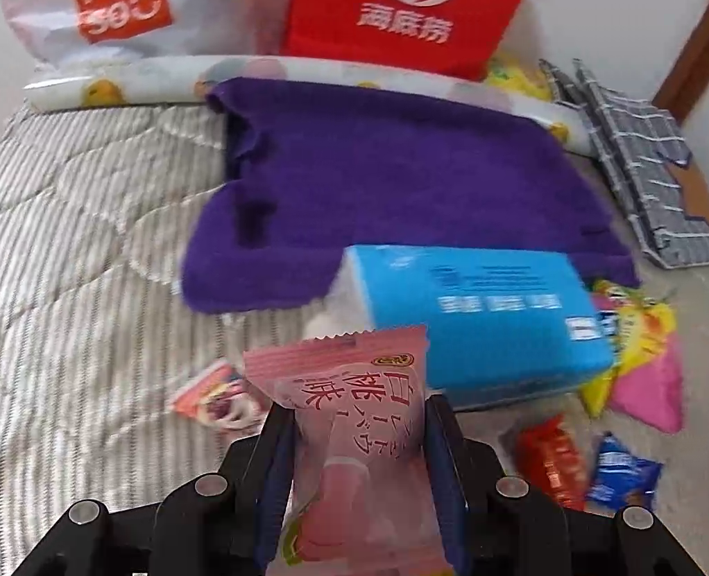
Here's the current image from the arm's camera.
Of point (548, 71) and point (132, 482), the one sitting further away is point (548, 71).
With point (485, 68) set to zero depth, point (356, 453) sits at -335 mm.
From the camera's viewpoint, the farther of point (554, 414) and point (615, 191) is point (615, 191).
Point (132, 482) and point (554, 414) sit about 256 mm from each other.
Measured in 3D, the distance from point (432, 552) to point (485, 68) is 491 mm.
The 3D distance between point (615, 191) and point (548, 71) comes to 221 mm.
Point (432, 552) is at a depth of 93 mm.
